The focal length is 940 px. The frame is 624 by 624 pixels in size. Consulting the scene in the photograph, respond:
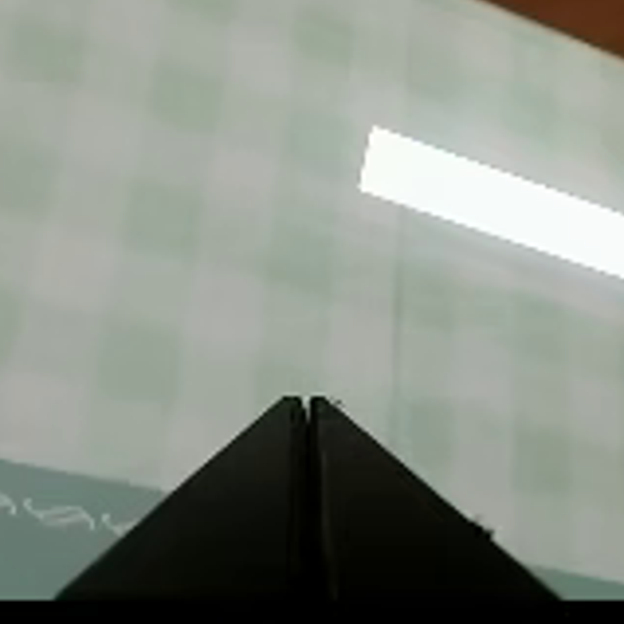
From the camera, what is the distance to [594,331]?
58.9cm

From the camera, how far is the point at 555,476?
537mm

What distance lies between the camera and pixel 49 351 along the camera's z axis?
1.465ft

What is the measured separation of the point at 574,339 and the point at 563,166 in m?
0.126

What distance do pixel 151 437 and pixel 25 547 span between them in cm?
7.5

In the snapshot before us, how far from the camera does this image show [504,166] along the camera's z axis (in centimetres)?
61.0

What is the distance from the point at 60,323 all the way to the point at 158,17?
20.1cm

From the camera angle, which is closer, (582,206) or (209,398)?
(209,398)

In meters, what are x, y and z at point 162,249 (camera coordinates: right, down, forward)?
(-0.077, -0.033, 0.490)

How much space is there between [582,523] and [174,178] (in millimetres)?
298

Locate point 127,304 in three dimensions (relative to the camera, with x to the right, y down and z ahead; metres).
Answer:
(-0.092, -0.004, 0.471)

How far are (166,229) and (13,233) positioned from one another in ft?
0.254

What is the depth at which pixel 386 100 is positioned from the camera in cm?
59.0

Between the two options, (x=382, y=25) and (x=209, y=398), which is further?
(x=382, y=25)

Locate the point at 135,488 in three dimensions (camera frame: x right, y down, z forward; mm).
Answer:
(-82, 82, 440)

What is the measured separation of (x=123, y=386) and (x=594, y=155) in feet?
1.229

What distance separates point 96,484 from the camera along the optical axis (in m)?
0.433

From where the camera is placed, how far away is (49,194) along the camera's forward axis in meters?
0.475

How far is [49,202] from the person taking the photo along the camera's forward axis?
474 millimetres

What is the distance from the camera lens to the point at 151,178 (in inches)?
19.77
